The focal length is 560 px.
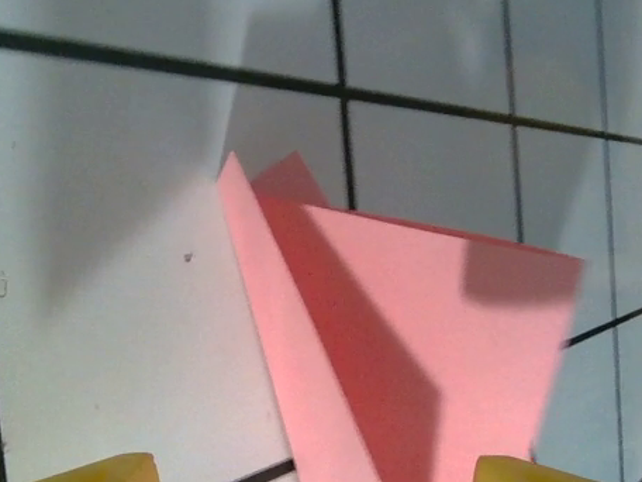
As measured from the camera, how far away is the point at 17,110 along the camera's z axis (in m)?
0.103

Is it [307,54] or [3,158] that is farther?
[307,54]

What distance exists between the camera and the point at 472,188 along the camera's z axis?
0.209 m

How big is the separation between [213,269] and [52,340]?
3.9cm

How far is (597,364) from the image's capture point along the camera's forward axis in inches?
11.14

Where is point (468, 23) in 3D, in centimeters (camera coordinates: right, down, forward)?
(5.4, -8.0, 21.3)

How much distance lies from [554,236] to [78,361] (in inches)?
8.42

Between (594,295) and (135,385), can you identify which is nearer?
(135,385)

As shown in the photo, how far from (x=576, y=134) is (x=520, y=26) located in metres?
0.067

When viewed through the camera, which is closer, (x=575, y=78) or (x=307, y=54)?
(x=307, y=54)

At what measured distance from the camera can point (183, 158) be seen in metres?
0.127

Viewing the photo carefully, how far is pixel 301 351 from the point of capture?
0.124 m

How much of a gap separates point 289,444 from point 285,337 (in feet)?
0.112

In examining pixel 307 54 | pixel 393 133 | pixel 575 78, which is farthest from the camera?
pixel 575 78

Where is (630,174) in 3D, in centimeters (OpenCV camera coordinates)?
(17.8, -3.8, 32.6)

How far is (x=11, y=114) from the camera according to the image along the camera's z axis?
103 mm

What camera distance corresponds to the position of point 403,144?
18.2 centimetres

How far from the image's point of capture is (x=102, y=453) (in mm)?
109

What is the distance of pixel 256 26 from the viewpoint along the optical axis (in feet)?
0.471

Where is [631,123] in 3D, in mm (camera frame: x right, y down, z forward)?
(180, -68, 331)

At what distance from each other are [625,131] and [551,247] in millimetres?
119

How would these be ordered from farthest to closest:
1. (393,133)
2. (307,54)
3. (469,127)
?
(469,127) → (393,133) → (307,54)

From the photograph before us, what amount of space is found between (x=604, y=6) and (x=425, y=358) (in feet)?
0.891
